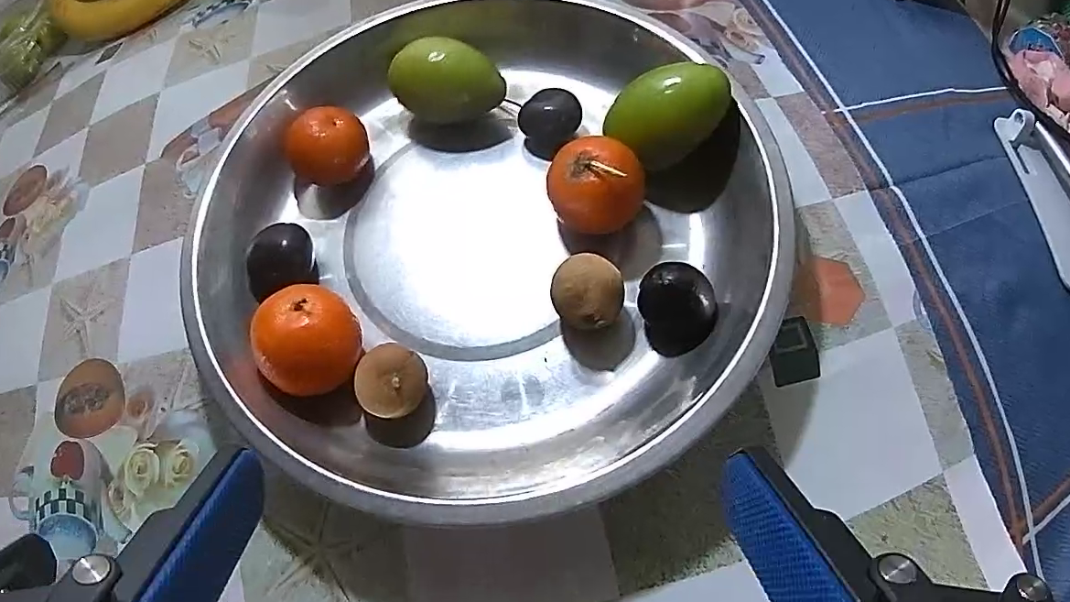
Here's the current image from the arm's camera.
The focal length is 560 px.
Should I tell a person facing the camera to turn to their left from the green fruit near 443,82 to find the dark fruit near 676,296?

yes

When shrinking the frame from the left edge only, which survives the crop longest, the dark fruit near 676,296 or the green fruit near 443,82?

the dark fruit

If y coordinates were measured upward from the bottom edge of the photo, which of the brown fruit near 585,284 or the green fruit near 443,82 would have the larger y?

the green fruit

